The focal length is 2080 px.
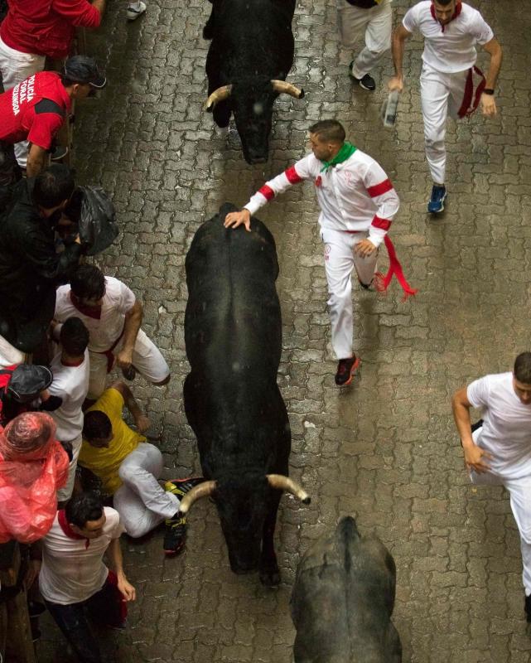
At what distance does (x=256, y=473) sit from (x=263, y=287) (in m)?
2.39

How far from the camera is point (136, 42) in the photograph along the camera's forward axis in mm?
22673

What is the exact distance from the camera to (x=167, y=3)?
23.6 meters

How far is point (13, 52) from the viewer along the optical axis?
17752 millimetres

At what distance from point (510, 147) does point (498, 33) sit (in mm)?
2639

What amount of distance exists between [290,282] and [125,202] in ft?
7.21

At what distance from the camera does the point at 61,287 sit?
14.5m

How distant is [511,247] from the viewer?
18.6 m

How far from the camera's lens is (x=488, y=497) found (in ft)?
50.0

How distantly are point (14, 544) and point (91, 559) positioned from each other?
57cm

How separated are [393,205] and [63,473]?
431cm

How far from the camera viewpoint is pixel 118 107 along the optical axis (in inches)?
842

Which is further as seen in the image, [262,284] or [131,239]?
[131,239]

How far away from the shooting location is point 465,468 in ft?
50.9

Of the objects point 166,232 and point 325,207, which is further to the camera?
point 166,232

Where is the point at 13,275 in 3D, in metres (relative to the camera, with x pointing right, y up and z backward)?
(-1.67, 0.37, -13.81)

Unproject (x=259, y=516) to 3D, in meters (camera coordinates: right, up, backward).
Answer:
(-0.04, -1.16, -12.99)

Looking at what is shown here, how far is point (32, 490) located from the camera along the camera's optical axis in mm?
11852

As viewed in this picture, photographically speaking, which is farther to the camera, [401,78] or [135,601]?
[401,78]

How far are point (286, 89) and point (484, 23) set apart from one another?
202 cm

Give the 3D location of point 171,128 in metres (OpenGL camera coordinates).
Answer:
(-0.95, 2.05, -20.95)
